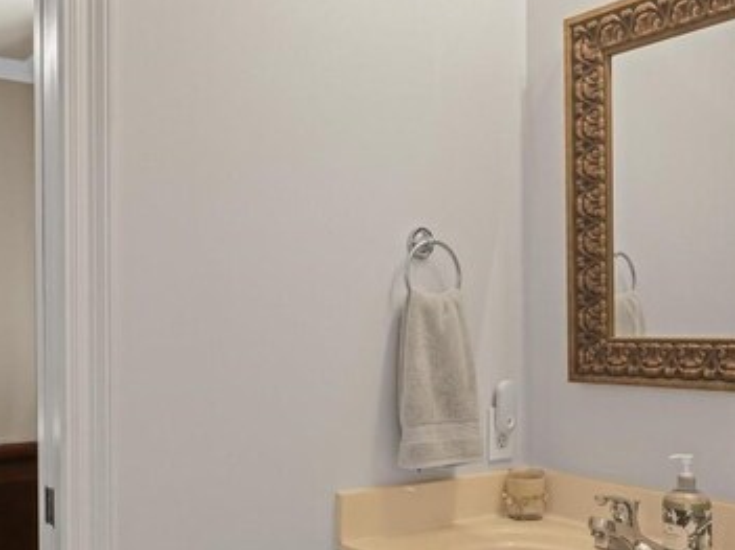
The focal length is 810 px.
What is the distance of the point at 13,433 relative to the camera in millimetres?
4762

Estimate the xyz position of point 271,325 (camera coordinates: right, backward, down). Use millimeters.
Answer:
(-178, -1480, 94)

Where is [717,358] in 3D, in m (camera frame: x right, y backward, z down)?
(0.64, -1.52, 0.16)

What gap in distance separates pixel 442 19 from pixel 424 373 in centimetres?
76

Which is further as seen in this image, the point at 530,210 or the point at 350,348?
the point at 530,210

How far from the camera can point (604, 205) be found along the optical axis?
1727 mm

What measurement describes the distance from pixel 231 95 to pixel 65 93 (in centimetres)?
29

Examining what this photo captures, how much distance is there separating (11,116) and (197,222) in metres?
4.04

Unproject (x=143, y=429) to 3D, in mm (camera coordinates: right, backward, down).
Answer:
(-375, -1321, 259)

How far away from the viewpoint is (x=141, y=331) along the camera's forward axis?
4.37 ft

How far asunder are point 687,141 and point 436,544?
0.91 meters

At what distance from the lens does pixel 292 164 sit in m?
1.53

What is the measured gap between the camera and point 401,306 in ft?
5.43

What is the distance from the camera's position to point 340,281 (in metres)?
1.58

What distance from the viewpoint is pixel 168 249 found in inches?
54.0

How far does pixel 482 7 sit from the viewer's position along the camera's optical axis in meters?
1.85

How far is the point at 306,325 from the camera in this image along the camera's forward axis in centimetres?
152

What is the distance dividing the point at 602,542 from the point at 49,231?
3.74 feet

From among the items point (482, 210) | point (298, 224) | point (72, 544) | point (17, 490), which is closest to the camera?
point (72, 544)

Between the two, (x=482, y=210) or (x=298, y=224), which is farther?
(x=482, y=210)

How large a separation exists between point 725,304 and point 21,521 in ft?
7.31

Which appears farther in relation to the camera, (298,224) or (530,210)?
(530,210)

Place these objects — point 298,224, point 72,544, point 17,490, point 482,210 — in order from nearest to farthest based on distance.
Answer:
point 72,544 → point 298,224 → point 482,210 → point 17,490
